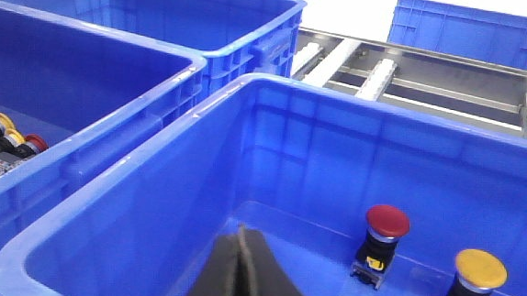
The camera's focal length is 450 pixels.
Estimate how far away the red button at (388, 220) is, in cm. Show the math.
Physical size ≈ 3.6 cm
Opposite edges: (367, 220), (409, 220)
Size in pixels = 409 - 367 = 42 px
Depth = focal length * physical size / size in pixels = 450 * 3.6 / 42 = 38.6 cm
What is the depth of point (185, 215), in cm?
39.1
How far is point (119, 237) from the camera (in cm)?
30.2
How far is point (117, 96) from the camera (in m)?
0.546
